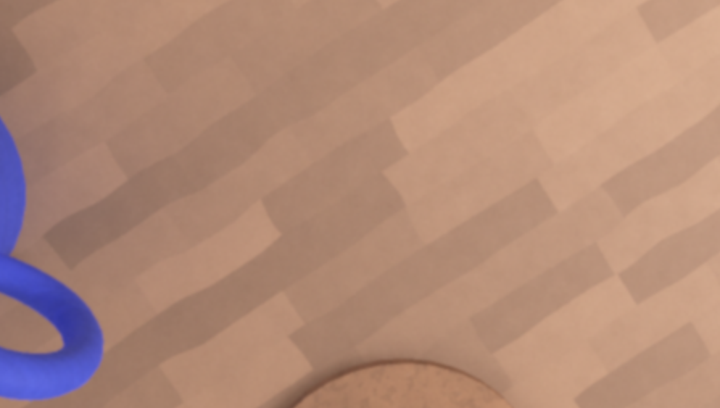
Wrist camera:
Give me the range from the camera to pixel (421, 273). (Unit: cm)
27

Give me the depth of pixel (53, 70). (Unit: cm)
24

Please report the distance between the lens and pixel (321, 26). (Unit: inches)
10

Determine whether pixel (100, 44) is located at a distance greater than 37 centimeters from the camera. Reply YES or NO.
NO.

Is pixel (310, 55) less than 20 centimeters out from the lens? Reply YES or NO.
NO.

